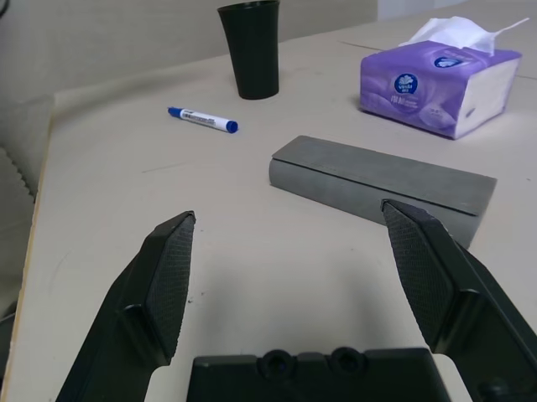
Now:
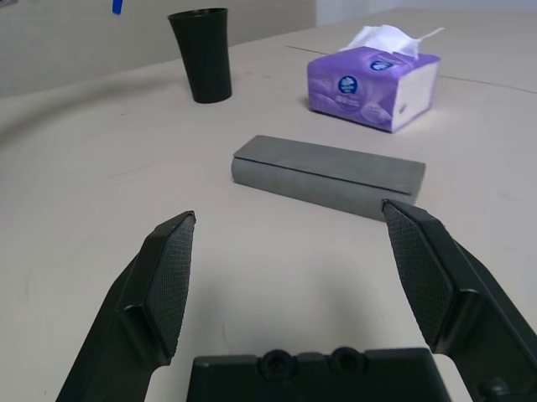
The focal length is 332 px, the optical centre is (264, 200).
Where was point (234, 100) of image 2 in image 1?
[281, 97]
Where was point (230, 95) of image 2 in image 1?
[277, 92]
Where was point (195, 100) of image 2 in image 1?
[241, 97]
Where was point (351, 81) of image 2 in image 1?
[411, 80]
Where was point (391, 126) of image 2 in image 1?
[454, 132]
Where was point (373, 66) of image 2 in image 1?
[438, 63]
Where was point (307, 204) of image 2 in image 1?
[350, 216]
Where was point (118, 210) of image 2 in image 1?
[150, 207]
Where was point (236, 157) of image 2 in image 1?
[274, 159]
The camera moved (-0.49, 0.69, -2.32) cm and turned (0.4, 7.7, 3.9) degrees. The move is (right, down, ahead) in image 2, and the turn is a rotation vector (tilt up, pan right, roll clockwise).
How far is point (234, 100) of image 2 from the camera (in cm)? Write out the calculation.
Same point in image 1: (281, 97)
Lens distortion: small
Corrected for the turn = (281, 97) rotated by (-0.4, -7.7, -3.9) degrees = (229, 100)
Shift in x = 229 − 234 = -5 px, too small to triangulate
Estimated depth ≈ 49.4 cm
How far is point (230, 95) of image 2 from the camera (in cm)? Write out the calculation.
Same point in image 1: (277, 92)
Lens distortion: small
Corrected for the turn = (277, 92) rotated by (-0.4, -7.7, -3.9) degrees = (225, 95)
Shift in x = 225 − 230 = -5 px, too small to triangulate
Estimated depth ≈ 50.5 cm
